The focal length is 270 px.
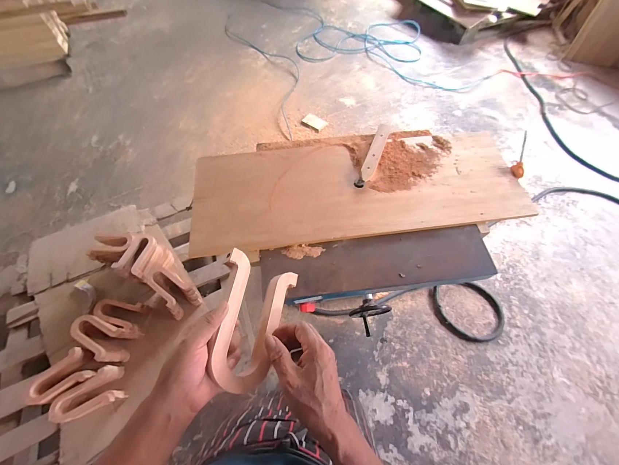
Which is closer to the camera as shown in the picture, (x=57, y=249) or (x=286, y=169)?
(x=286, y=169)

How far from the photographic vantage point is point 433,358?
134.4 cm

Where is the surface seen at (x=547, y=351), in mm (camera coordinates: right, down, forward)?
(1216, 606, 1375)

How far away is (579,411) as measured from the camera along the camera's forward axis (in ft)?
4.165

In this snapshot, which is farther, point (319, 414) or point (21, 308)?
point (21, 308)

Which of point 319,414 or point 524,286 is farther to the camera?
point 524,286

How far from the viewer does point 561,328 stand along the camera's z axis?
1432mm

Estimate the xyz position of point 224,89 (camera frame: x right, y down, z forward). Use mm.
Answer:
(-710, -1185, 2237)

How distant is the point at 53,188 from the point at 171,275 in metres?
1.181

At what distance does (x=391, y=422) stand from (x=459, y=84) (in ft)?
8.281

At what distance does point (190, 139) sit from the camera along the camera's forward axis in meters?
1.942

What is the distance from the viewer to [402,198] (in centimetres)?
83.9

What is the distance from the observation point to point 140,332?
118.6 cm

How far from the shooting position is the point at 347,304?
144.3cm

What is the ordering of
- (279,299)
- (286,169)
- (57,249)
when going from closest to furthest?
(279,299)
(286,169)
(57,249)

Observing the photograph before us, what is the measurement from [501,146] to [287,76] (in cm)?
176.6

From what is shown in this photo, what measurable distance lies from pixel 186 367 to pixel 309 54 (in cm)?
278.1

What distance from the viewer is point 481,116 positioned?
7.013 ft

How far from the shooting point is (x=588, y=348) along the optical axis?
140.3cm

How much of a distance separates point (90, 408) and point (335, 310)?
1.063 m

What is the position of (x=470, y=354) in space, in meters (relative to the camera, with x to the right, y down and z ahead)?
(0.813, 0.614, 1.358)

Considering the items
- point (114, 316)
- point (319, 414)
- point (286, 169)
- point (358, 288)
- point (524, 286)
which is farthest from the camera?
point (524, 286)

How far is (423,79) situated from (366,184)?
200.8 centimetres
